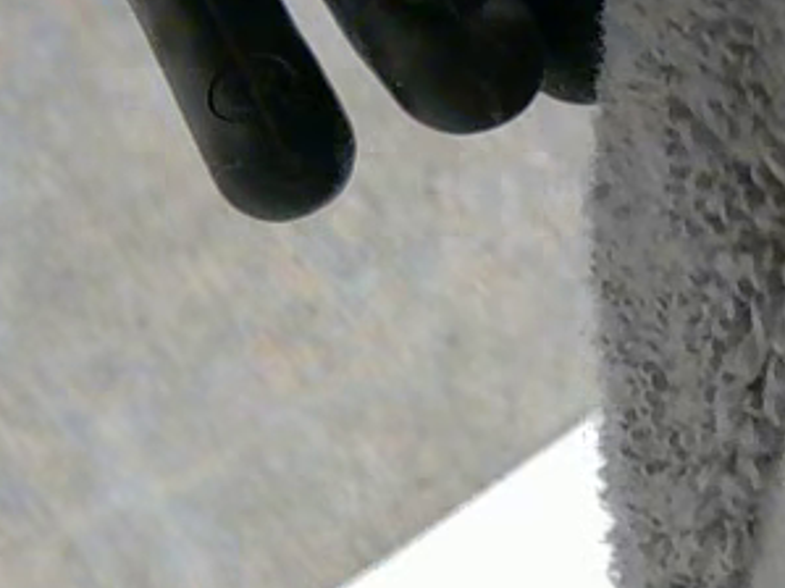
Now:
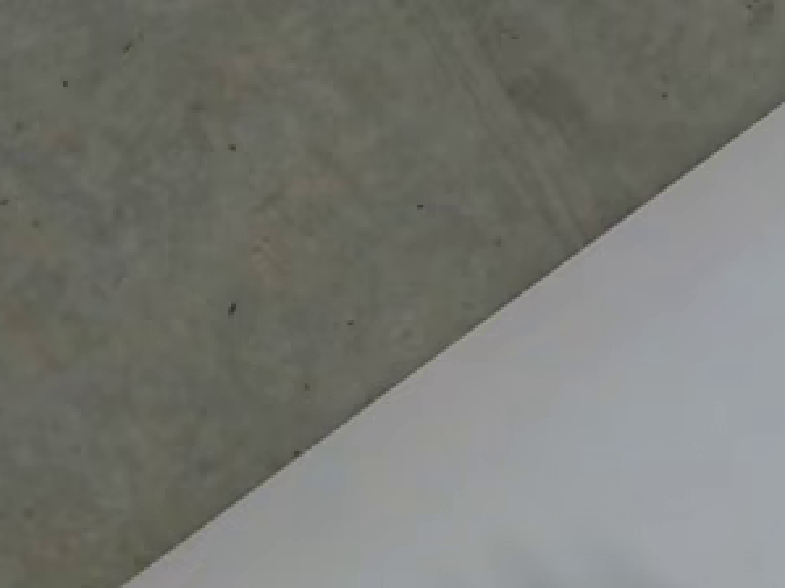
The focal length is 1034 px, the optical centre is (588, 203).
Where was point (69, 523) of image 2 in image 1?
[309, 524]
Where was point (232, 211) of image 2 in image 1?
[455, 256]
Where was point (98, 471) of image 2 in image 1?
[335, 479]
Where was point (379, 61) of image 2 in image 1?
[582, 129]
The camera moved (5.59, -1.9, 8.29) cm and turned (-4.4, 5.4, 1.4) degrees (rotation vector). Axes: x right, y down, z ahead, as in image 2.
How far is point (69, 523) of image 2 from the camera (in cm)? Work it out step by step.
In image 1: (309, 524)
Lens distortion: small
Corrected for the turn = (309, 524) rotated by (4.4, -5.4, -1.4) degrees = (216, 455)
Shift in x = 216 − 69 = 147 px
Pixels from centre = 216 − 588 = -372 px
Depth = (focal length × move right − pixels from centre × move ahead) ÷ shift = (1034 × 5.59 − (-372) × 8.29) ÷ 147 = (5780.06 − (-3083.88)) ÷ 147 = 8863.94 ÷ 147 = 60.3 cm
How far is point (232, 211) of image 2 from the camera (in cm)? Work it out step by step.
In image 1: (455, 256)
Lens distortion: small
Corrected for the turn = (455, 256) rotated by (4.4, -5.4, -1.4) degrees = (355, 181)
Shift in x = 355 − 232 = 123 px
Pixels from centre = 355 − 588 = -233 px
Depth = (focal length × move right − pixels from centre × move ahead) ÷ shift = (1034 × 5.59 − (-233) × 8.29) ÷ 123 = (5780.06 − (-1931.57)) ÷ 123 = 7711.63 ÷ 123 = 62.7 cm
